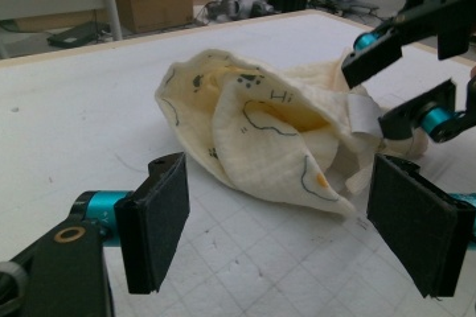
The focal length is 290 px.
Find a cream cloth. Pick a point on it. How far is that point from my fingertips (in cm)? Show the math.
Where the fingertips would meet: at (275, 177), depth: about 11.4 cm
Cream cloth: at (258, 116), depth: about 19.4 cm
Forward = object depth - fingertip depth = 19.4 - 11.4 = 8.0 cm
Right of the fingertips: about -0.5 cm
Down from the fingertips: about -3.5 cm
Distance = sqrt(forward^2 + right^2 + down^2) = sqrt(8.0^2 + (-0.5)^2 + (-3.5)^2) = 8.7 cm
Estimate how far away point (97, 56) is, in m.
0.33
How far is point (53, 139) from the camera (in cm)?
21.6
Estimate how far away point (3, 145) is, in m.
0.21
